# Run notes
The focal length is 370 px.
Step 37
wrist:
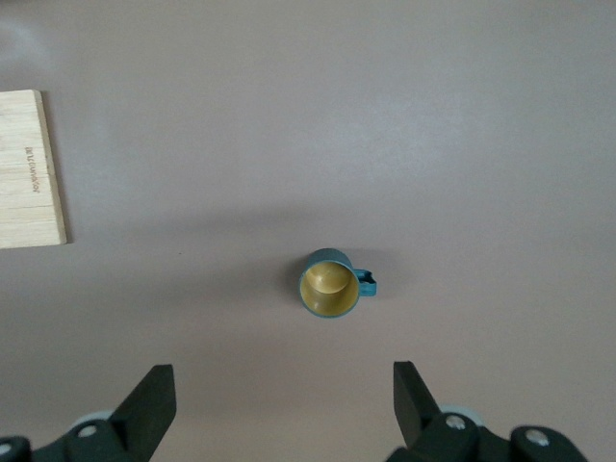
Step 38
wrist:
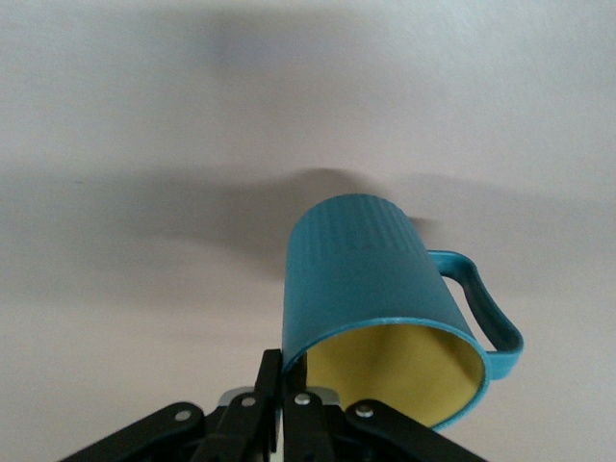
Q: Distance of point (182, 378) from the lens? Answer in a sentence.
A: Measured from the camera, point (182, 378) is 37.1 cm away.
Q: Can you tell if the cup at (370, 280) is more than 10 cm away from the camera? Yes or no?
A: Yes.
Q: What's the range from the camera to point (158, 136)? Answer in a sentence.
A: The distance between the lens and point (158, 136) is 24.9 cm.
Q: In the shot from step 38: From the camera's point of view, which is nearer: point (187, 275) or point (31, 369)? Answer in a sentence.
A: From the camera's viewpoint, the closer of point (187, 275) and point (31, 369) is point (187, 275).
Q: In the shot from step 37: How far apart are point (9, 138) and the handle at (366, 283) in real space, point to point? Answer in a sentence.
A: The handle at (366, 283) lies at a distance from point (9, 138) of about 58.9 cm.
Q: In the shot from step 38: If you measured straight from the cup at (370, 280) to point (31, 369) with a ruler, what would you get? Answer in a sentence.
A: The straight-line distance between the cup at (370, 280) and point (31, 369) is 42.0 cm.
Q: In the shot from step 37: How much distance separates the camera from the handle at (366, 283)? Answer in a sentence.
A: The camera is separated from the handle at (366, 283) by 54.0 cm.
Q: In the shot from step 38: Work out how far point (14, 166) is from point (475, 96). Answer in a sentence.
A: The real-world distance between point (14, 166) and point (475, 96) is approximately 32.0 cm.
